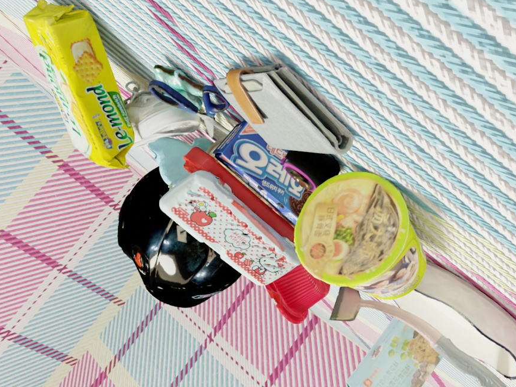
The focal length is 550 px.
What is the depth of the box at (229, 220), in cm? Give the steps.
Edges: (176, 183), (288, 273)
Real size ~ 18.3 cm
Size in pixels = sqrt((288 - 176)**2 + (273 - 183)**2) = 144 px
Depth = focal length * real size / size in pixels = 550 * 18.3 / 144 = 69.9 cm
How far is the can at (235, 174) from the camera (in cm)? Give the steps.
Edges: (218, 141), (269, 207)
Real size ~ 12.2 cm
Size in pixels = sqrt((269 - 218)**2 + (207 - 141)**2) = 83 px
Depth = focal length * real size / size in pixels = 550 * 12.2 / 83 = 80.8 cm
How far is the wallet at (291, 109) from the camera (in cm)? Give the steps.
Edges: (247, 67), (335, 154)
Real size ~ 11.4 cm
Size in pixels = sqrt((335 - 247)**2 + (154 - 67)**2) = 124 px
Depth = focal length * real size / size in pixels = 550 * 11.4 / 124 = 50.6 cm
